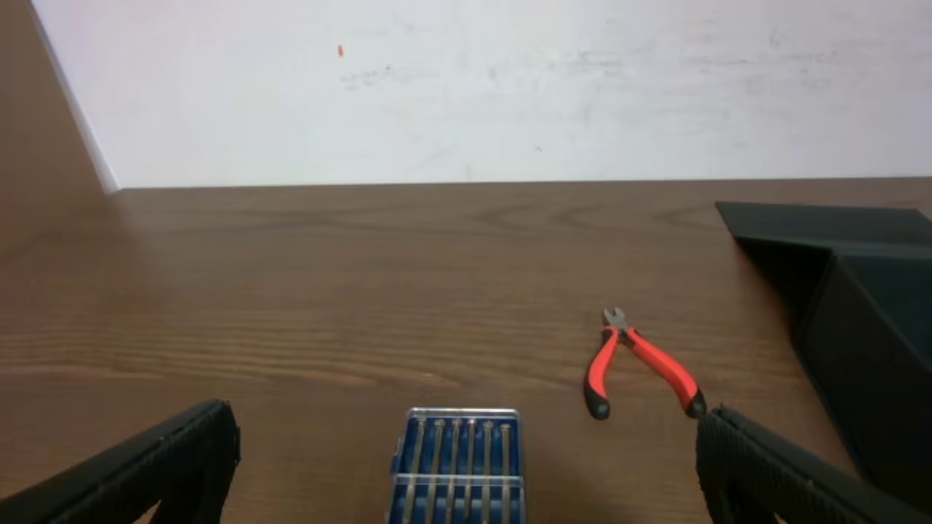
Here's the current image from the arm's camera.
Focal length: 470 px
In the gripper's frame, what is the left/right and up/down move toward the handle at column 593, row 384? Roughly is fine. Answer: 0.08 m to the right and 0.13 m down
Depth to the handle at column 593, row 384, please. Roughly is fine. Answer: 0.30 m
